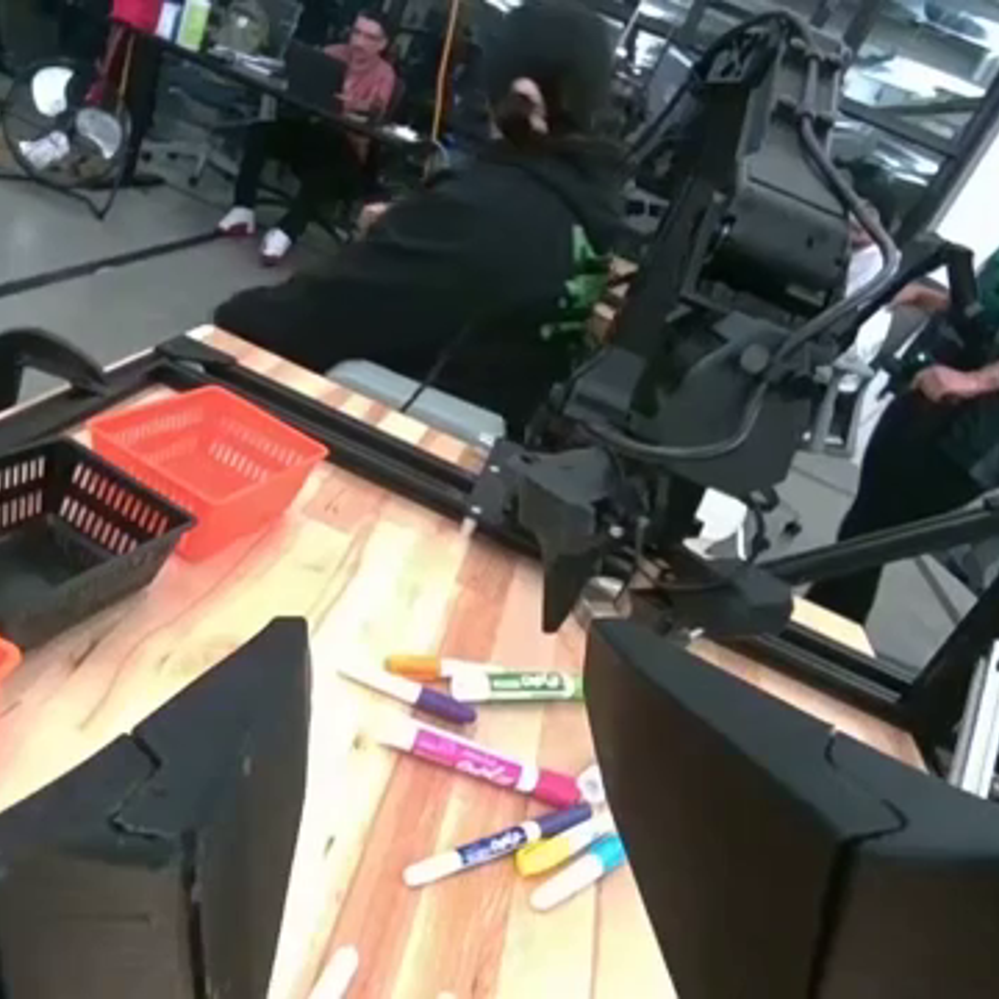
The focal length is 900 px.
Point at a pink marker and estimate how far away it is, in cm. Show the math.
Position in the image: (409, 736)
Endpoints: (383, 727), (581, 798)
Size in the image = √((581 − 383)² + (798 − 727)²) = 210 px
Real size ≈ 12.3 cm
Depth = focal length × real size ÷ size in the image = 900 × 12.3 ÷ 210 = 52.7 cm
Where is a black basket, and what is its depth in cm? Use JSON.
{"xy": [31, 536], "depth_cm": 55.8}
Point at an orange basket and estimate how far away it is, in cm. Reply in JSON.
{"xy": [206, 448], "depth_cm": 71.4}
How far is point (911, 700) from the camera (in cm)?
75.0
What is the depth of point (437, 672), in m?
0.577
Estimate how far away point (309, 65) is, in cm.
396.8
